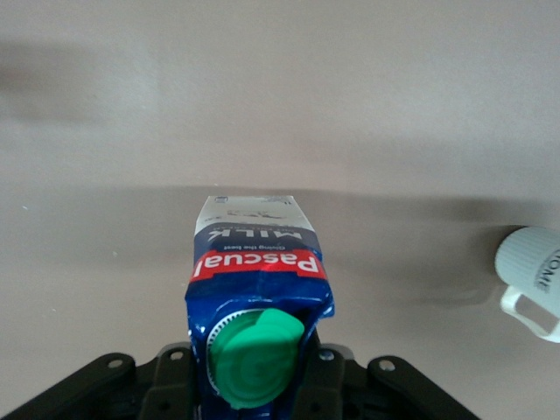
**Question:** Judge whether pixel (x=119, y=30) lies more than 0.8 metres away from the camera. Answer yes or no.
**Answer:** No

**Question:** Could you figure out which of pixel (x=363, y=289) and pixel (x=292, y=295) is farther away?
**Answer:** pixel (x=363, y=289)

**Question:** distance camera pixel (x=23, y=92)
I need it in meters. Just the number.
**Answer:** 0.341

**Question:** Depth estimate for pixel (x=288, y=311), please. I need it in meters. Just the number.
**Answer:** 0.121

